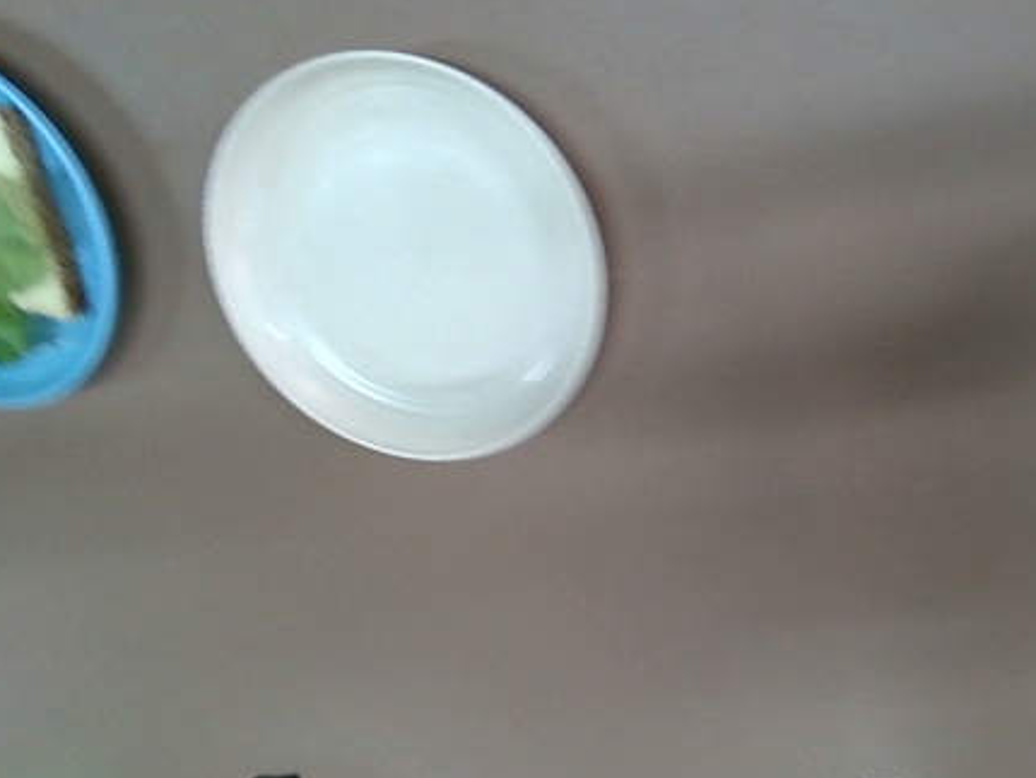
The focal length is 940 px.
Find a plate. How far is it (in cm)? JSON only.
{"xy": [405, 251], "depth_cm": 46.2}
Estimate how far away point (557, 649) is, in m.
0.571
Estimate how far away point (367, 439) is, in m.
0.499
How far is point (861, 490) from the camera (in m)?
0.485
